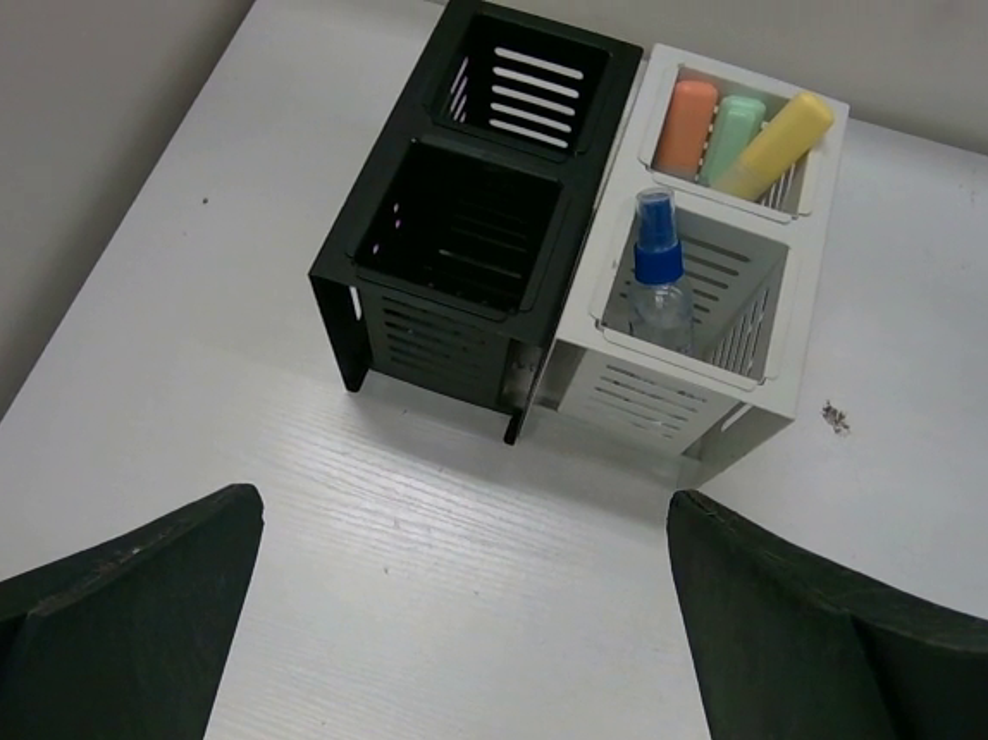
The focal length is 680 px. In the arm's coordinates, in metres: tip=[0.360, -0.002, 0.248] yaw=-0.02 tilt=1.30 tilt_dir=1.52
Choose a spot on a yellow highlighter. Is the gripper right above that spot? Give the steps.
Yellow highlighter: pixel (799, 124)
Where the gripper would land: (439, 627)
Error right in the picture ≈ 0.163 m
Error up in the picture ≈ 0.216 m
Picture right, in the arm's axes = (cos(yaw), sin(yaw)) = (cos(-0.02), sin(-0.02)) = (1.000, -0.020)
Picture up, in the arm's axes = (-sin(yaw), cos(yaw)) = (0.020, 1.000)
Move = error right × picture right + error up × picture up = 0.163 × (1.000, -0.020) + 0.216 × (0.020, 1.000) = (0.167, 0.213) m
New position = tip + move = (0.360, -0.002) + (0.167, 0.213) = (0.527, 0.211) m
Length of the move = √(0.167² + 0.213²) = 0.271 m
Lined up (within 0.02 m)? 0.271 ≥ 0.02, so no
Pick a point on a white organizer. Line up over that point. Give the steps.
White organizer: pixel (701, 412)
Where the gripper would land: (439, 627)
Error right in the picture ≈ 0.121 m
Error up in the picture ≈ 0.090 m
Picture right, in the arm's axes = (cos(yaw), sin(yaw)) = (cos(-0.02), sin(-0.02)) = (1.000, -0.020)
Picture up, in the arm's axes = (-sin(yaw), cos(yaw)) = (0.020, 1.000)
Move = error right × picture right + error up × picture up = 0.121 × (1.000, -0.020) + 0.090 × (0.020, 1.000) = (0.123, 0.088) m
New position = tip + move = (0.360, -0.002) + (0.123, 0.088) = (0.483, 0.086) m
Length of the move = √(0.123² + 0.088²) = 0.151 m
Already lined up (within 0.02 m)? 0.151 ≥ 0.02, so no
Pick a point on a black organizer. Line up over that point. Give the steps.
Black organizer: pixel (529, 102)
Where the gripper would land: (439, 627)
Error right in the picture ≈ 0.042 m
Error up in the picture ≈ 0.284 m
Picture right, in the arm's axes = (cos(yaw), sin(yaw)) = (cos(-0.02), sin(-0.02)) = (1.000, -0.020)
Picture up, in the arm's axes = (-sin(yaw), cos(yaw)) = (0.020, 1.000)
Move = error right × picture right + error up × picture up = 0.042 × (1.000, -0.020) + 0.284 × (0.020, 1.000) = (0.048, 0.283) m
New position = tip + move = (0.360, -0.002) + (0.048, 0.283) = (0.408, 0.281) m
Length of the move = √(0.048² + 0.283²) = 0.287 m
Already lined up (within 0.02 m)? 0.287 ≥ 0.02, so no
